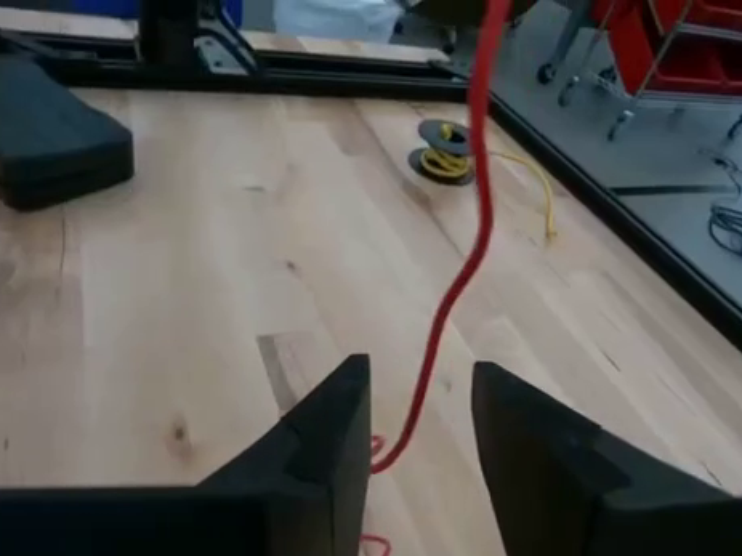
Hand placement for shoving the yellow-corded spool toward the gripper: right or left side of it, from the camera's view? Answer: right
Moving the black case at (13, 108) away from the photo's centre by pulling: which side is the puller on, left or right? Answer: left
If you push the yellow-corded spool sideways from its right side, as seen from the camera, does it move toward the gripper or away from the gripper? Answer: toward the gripper
